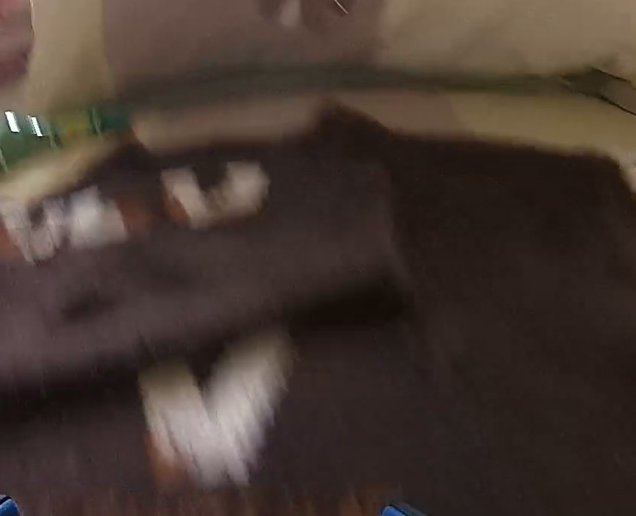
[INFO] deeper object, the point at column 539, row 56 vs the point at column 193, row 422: point at column 539, row 56
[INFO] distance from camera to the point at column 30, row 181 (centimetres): 41
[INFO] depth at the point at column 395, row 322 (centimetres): 23
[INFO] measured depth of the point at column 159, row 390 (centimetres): 22
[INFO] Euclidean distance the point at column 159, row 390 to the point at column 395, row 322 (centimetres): 10
